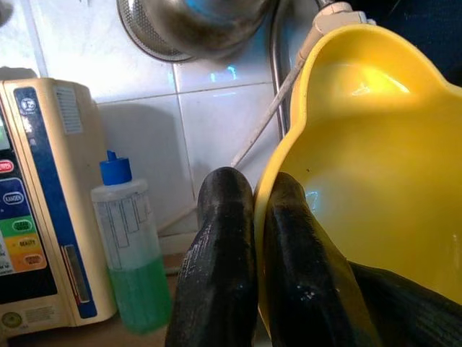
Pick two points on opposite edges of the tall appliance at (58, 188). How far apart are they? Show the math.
True span ≈ 26.5 cm
Edge pixels: (58, 79), (58, 327)
Span in pixels = 327 - 79 = 248 px
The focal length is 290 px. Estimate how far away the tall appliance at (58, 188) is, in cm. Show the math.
Distance = focal length · true span / span in pixels = 290 · 26.5 / 248 = 31.0 cm
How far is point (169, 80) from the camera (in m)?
0.47
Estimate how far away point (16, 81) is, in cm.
27.2
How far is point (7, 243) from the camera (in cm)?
29.7
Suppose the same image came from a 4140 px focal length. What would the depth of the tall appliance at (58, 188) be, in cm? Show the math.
Distance = focal length · true span / span in pixels = 4140 · 26.5 / 248 = 442.4 cm
